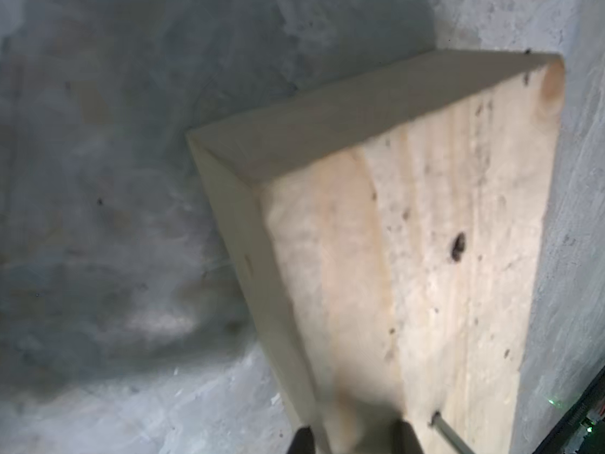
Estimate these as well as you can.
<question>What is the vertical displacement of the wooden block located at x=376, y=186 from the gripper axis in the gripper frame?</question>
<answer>Just 67 millimeters up.</answer>
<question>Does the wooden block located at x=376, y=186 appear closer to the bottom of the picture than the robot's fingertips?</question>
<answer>No.</answer>
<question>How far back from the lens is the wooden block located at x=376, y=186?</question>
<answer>60 millimeters or so.</answer>
